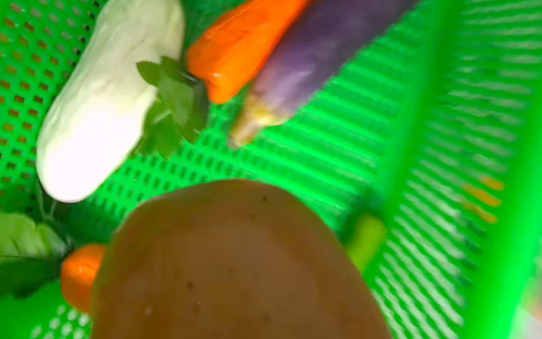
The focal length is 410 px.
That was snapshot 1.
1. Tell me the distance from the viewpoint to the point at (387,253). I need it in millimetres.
243 millimetres.
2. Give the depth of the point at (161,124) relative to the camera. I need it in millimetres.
236 millimetres.
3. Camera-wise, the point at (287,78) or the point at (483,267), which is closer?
The point at (483,267).
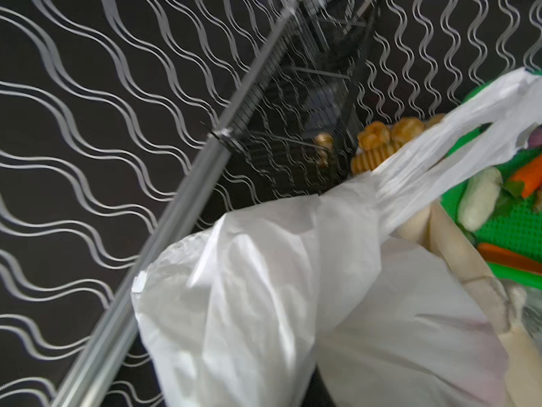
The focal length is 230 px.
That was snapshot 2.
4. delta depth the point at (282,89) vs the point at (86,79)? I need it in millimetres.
227 millimetres.
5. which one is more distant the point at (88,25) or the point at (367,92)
The point at (367,92).
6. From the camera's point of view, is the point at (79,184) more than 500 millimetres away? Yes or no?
No.
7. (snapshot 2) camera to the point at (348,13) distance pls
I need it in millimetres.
392 millimetres.
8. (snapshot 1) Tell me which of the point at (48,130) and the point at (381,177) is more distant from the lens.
The point at (381,177).
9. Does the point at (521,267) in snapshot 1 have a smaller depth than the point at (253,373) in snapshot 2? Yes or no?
No.
